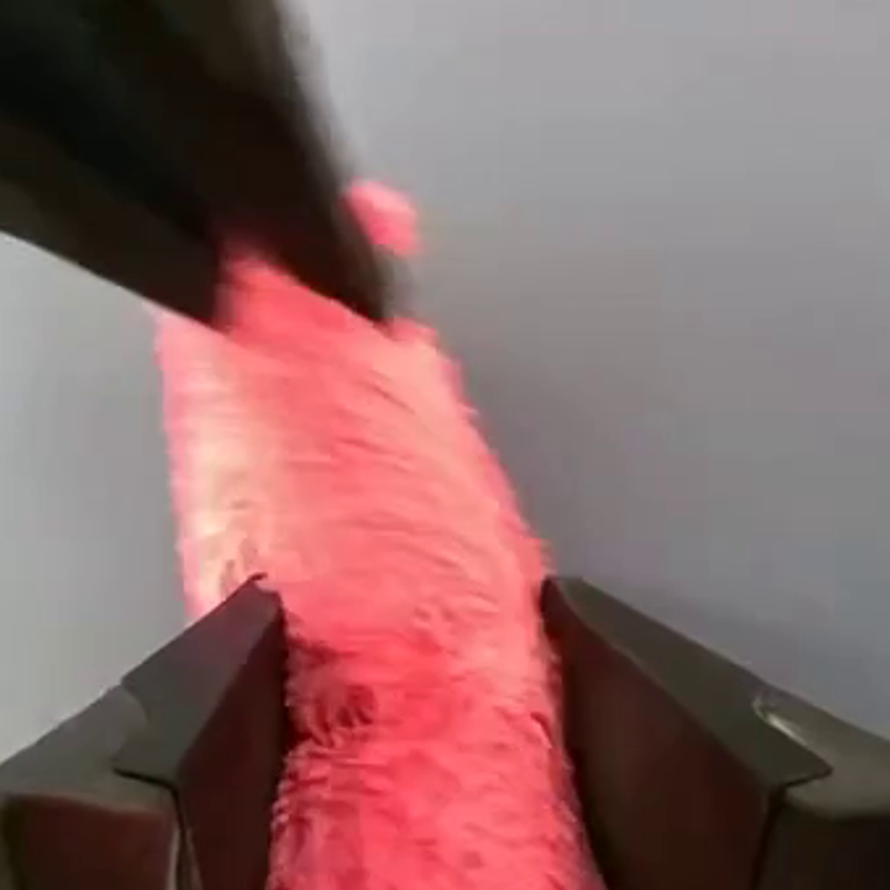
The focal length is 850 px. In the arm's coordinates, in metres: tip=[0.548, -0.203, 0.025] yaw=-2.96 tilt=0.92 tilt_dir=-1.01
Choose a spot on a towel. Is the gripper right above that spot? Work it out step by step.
Towel: at (345, 466)
Where the gripper would land: (416, 619)
Offset right in the picture ~ -0.001 m
Offset up in the picture ~ 0.013 m
Picture right, in the arm's axes = (cos(yaw), sin(yaw)) = (cos(-2.96), sin(-2.96)) = (-0.984, -0.181)
Picture up, in the arm's axes = (-sin(yaw), cos(yaw)) = (0.181, -0.984)
Move = offset right * picture right + offset up * picture up = -0.001 * (-0.984, -0.181) + 0.013 * (0.181, -0.984) = (0.003, -0.013) m
New position = tip + move = (0.548, -0.203) + (0.003, -0.013) = (0.551, -0.216) m
Distance to move = sqrt(0.003**2 + (-0.013)**2) = 0.013 m
Lined up (within 0.02 m)? 0.013 < 0.02, so yes
